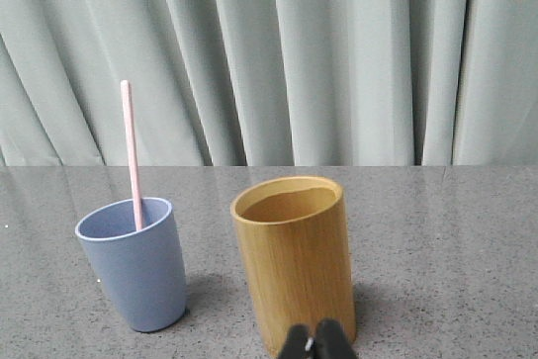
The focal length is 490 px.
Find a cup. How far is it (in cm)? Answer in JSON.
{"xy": [139, 267], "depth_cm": 39.8}
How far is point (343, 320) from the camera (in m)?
0.372
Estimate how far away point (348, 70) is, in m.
0.696
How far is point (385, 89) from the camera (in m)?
0.677
